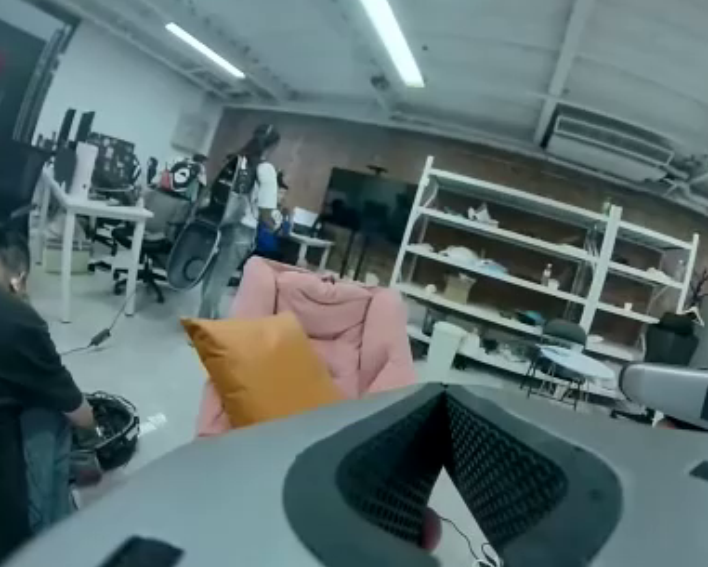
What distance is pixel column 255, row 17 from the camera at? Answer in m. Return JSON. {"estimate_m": 2.346}
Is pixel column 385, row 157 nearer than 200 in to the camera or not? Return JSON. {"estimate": true}
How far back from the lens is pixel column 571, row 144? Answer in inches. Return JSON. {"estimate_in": 80.5}
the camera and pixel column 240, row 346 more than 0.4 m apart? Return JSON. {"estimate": true}
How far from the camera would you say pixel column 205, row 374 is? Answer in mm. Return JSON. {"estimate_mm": 1711}
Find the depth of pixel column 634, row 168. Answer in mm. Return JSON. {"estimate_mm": 1791}
